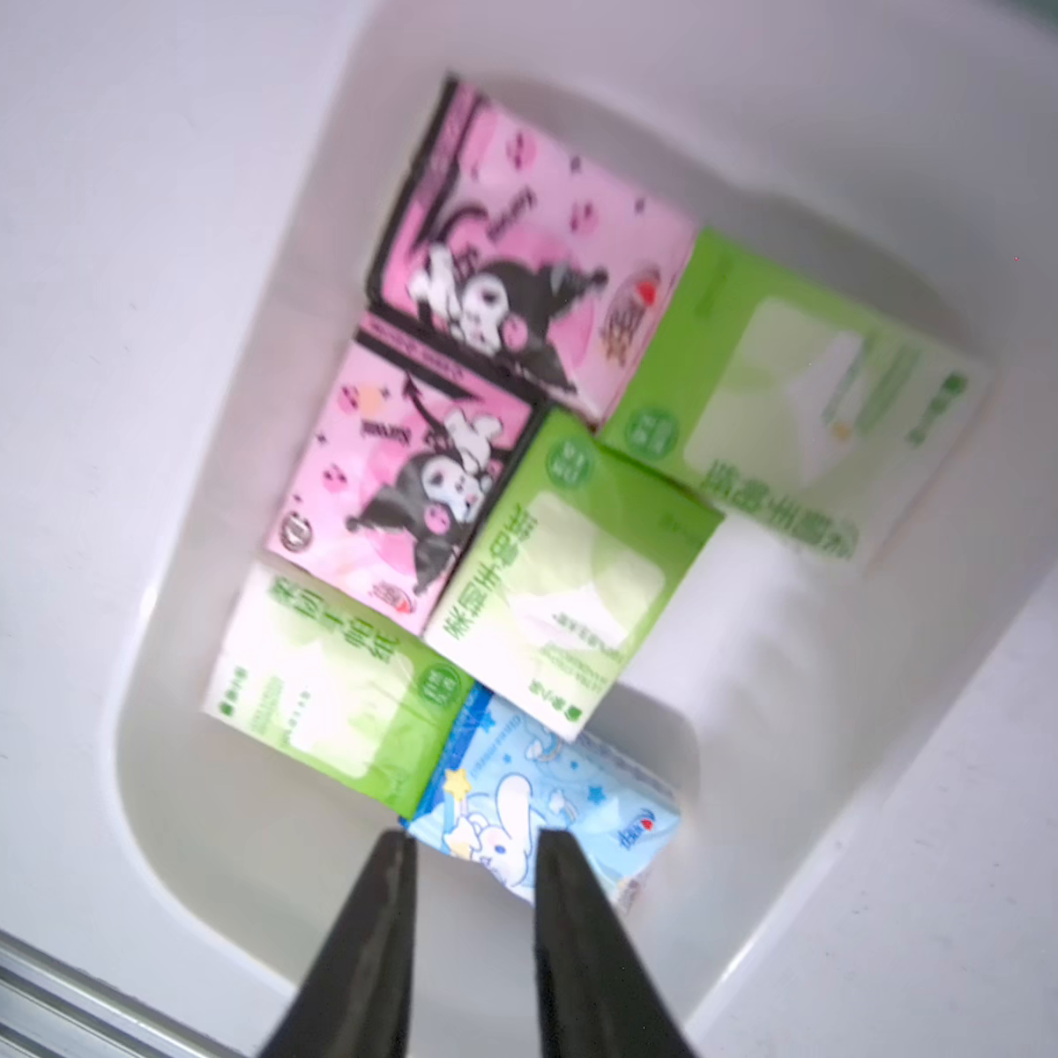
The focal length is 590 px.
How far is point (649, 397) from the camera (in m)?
0.14
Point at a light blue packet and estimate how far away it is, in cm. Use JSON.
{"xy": [515, 784], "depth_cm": 16.8}
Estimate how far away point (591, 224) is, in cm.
13.3
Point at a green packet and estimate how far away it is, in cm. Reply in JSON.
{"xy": [797, 406], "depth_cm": 13.2}
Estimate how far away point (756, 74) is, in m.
0.15
